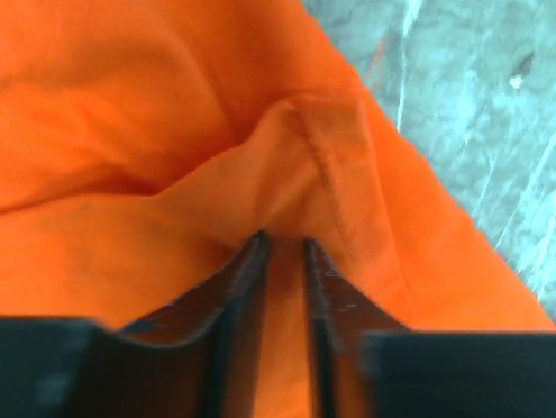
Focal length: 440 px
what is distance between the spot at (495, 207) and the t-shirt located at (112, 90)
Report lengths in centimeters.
16.2
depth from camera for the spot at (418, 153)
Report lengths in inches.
6.5
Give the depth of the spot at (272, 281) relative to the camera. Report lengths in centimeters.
15.0
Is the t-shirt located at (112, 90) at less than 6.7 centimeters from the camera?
No
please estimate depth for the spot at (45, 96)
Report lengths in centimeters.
11.5
